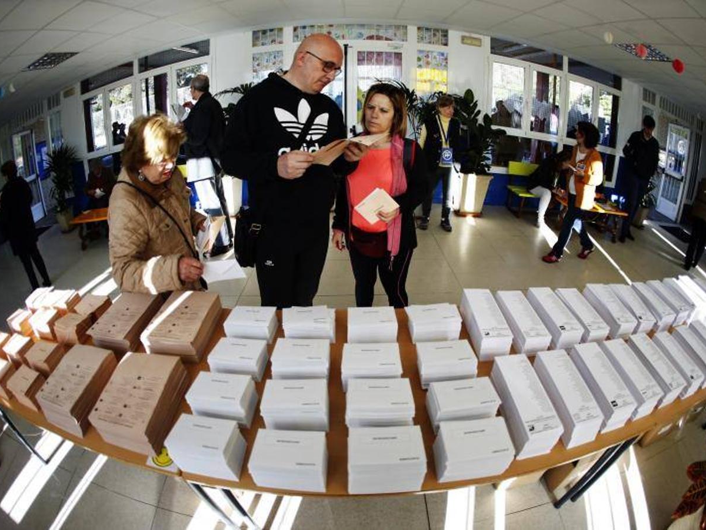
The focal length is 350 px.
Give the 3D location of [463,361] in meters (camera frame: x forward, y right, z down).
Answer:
(1.30, 0.41, 0.36)

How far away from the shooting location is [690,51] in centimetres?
164

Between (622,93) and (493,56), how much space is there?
5.76ft

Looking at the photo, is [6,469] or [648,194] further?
[648,194]

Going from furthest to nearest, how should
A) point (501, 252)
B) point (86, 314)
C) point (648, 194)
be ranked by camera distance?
1. point (501, 252)
2. point (648, 194)
3. point (86, 314)

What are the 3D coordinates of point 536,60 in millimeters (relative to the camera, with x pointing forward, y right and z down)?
(3577, 1883, -2089)

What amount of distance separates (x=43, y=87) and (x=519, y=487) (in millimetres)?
3193

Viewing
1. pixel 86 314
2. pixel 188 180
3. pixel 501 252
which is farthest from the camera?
pixel 501 252

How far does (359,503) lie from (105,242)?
3.17 metres

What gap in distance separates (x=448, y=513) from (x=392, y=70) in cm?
497

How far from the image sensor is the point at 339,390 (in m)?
1.32

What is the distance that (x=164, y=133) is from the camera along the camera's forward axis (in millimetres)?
1513

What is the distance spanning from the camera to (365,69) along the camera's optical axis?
186 inches

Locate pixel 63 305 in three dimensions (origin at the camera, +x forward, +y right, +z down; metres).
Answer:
(1.59, -1.32, 0.18)

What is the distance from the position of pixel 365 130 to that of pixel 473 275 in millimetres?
2402

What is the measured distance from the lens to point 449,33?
415 cm

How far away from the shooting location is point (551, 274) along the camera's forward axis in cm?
394

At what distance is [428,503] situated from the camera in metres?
1.72

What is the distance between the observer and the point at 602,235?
4.40m

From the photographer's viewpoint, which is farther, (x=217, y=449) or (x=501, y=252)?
(x=501, y=252)

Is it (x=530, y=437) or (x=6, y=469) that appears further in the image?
(x=6, y=469)

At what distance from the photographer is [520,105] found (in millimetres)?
4628

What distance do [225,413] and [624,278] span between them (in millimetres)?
4118
